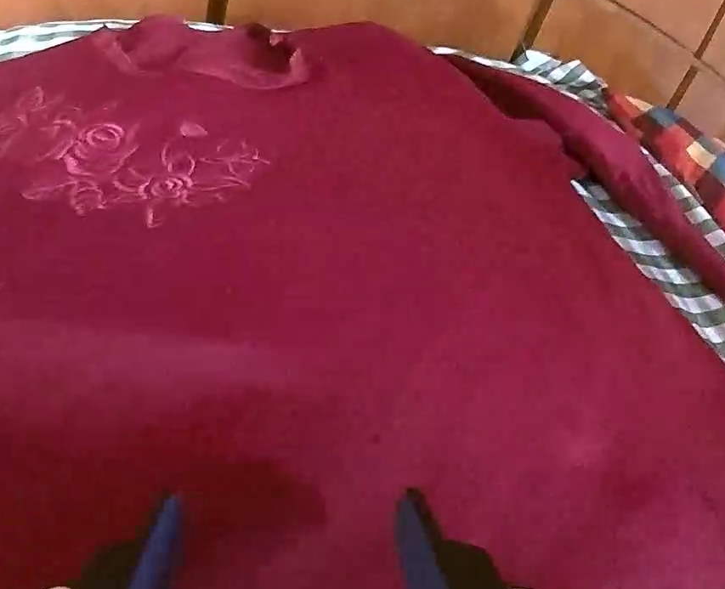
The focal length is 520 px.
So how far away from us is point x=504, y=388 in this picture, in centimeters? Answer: 23 cm
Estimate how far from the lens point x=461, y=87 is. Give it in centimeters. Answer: 41 cm
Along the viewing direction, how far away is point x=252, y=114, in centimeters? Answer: 31 cm
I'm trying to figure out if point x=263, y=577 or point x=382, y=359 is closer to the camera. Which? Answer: Point x=263, y=577
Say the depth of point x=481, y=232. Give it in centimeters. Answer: 29 cm
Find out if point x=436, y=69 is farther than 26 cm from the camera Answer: Yes
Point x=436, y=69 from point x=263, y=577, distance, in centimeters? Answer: 41 cm
